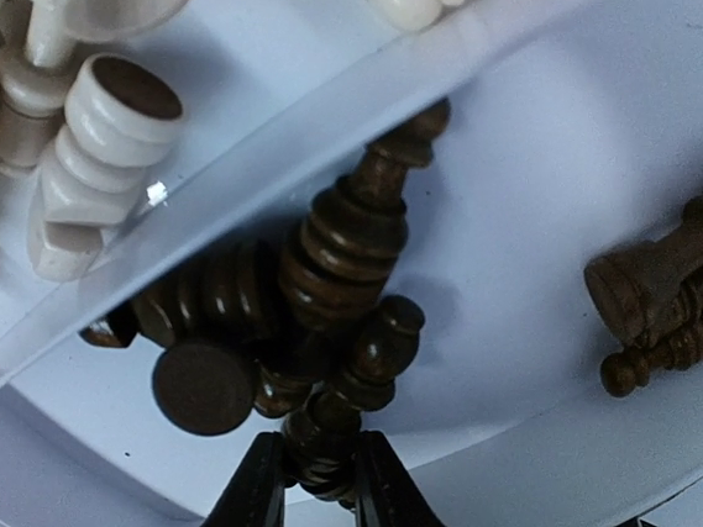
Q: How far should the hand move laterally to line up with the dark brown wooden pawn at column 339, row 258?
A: From here, 0.2 centimeters right.
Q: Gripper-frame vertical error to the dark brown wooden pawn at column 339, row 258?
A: 6.0 centimeters up in the tool frame.
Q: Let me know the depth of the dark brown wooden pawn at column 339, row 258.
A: The camera is 5.6 centimeters from the dark brown wooden pawn at column 339, row 258.
